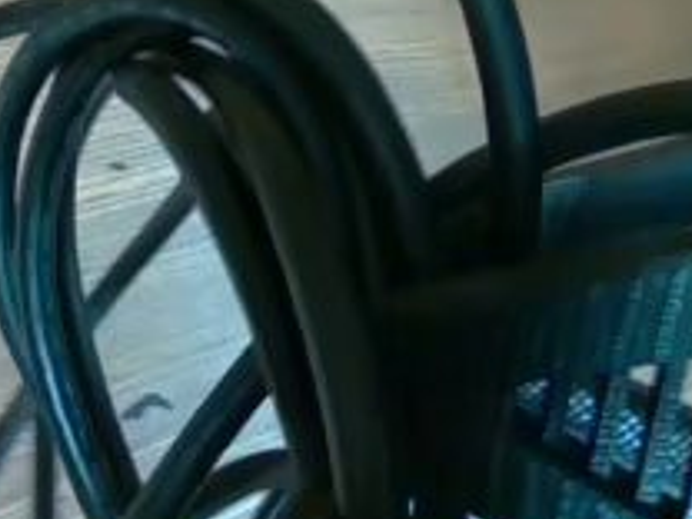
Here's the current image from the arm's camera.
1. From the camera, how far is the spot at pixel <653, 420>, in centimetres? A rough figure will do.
About 10 cm.
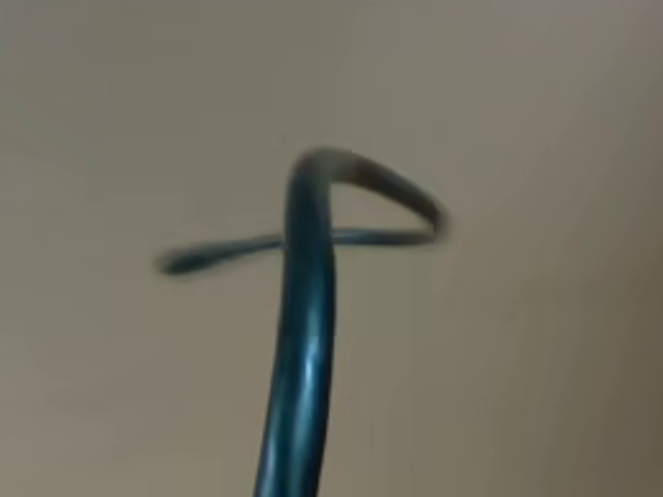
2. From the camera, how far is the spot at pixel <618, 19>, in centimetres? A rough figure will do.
About 50 cm.
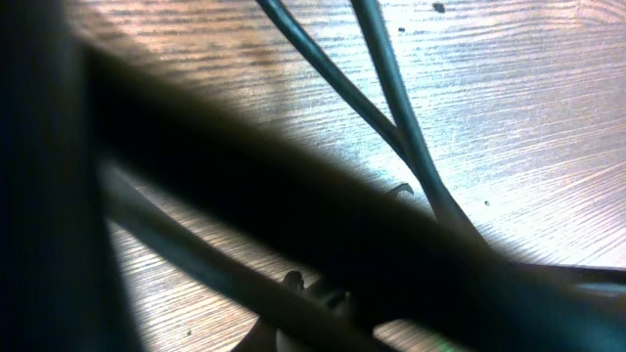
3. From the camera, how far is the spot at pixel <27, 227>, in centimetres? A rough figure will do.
About 9 cm.
